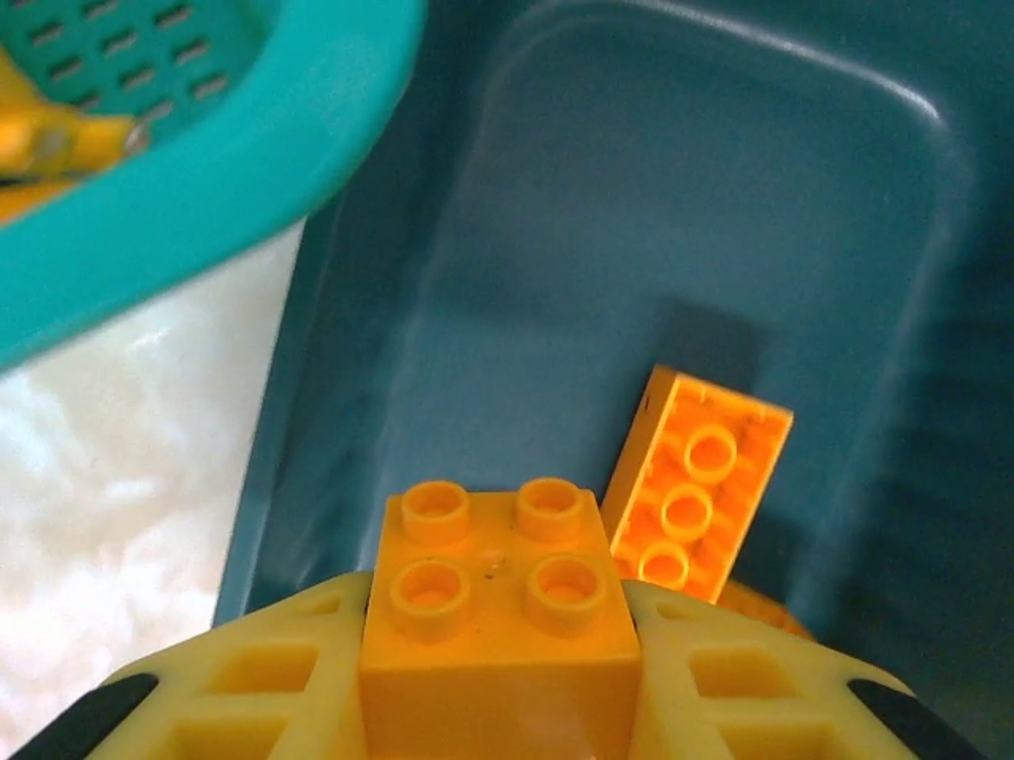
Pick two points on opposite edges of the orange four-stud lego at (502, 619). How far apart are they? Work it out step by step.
Actual size ≈ 3.1 cm
Endpoints: (366, 619), (631, 619)
Size in pixels = 631 - 366 = 265 px
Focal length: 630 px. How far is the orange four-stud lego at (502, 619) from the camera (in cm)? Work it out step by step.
Depth = focal length × actual size / size in pixels = 630 × 3.1 / 265 = 7.4 cm
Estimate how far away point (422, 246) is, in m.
0.163
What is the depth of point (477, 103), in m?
0.158
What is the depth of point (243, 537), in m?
0.114
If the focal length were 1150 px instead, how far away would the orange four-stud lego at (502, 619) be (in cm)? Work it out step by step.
Depth = focal length × actual size / size in pixels = 1150 × 3.1 / 265 = 13.5 cm
